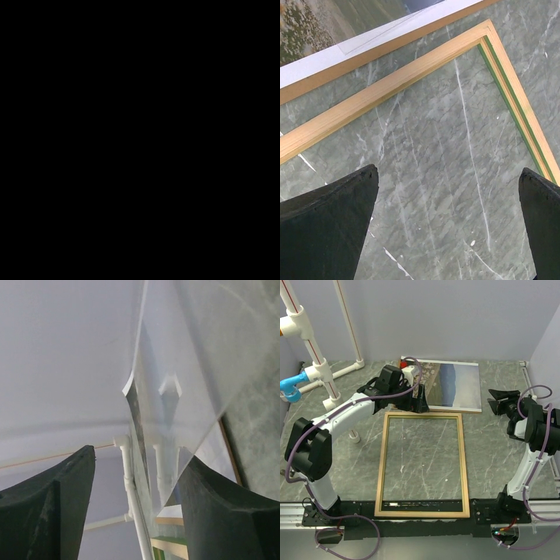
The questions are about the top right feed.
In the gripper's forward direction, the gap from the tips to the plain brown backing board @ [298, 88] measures 102 mm.
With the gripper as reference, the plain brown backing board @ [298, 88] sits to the left.
